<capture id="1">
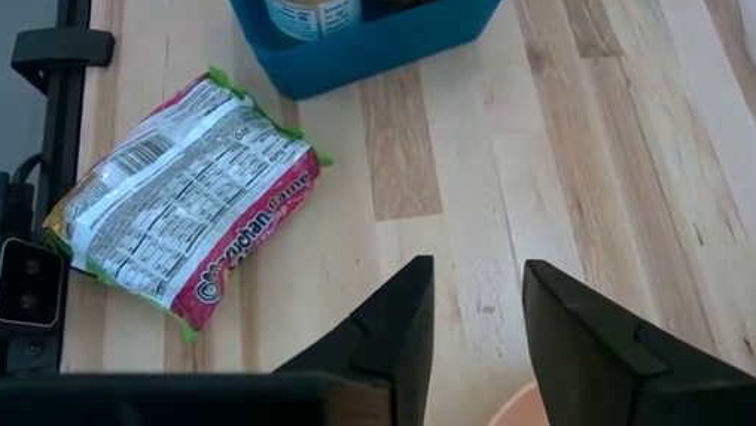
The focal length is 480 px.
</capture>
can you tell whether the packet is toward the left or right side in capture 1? left
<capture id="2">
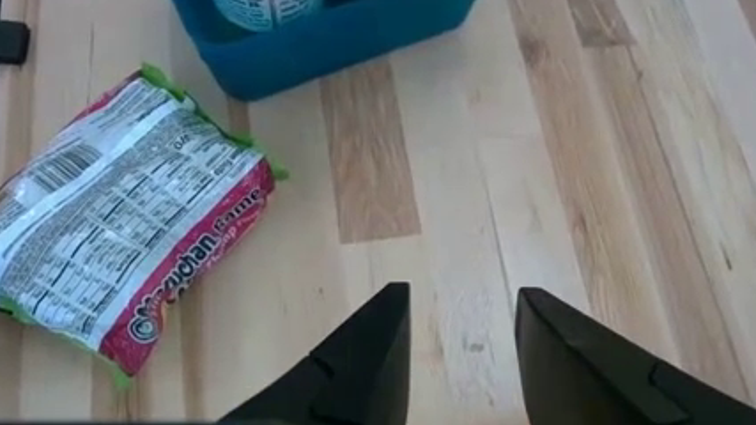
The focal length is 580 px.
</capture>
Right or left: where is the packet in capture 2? left
